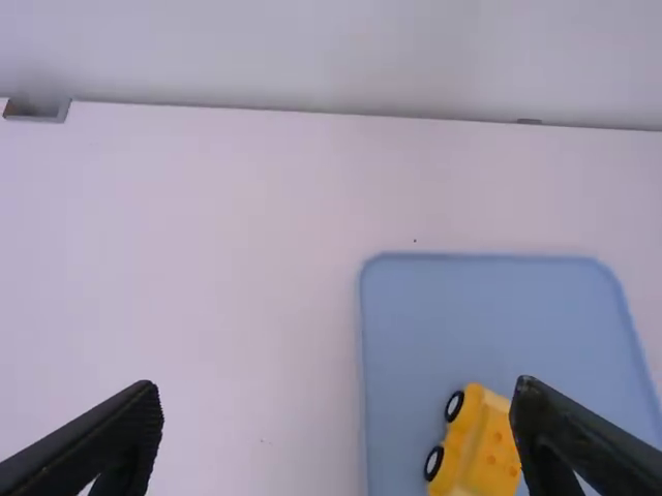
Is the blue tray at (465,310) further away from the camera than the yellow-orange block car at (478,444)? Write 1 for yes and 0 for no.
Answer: 1
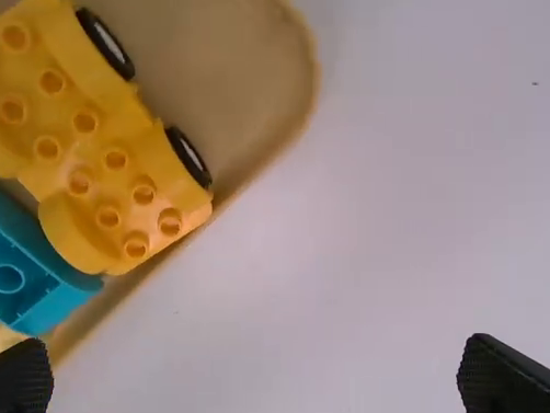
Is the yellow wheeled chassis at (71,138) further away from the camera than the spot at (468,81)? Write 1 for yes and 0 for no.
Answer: 0
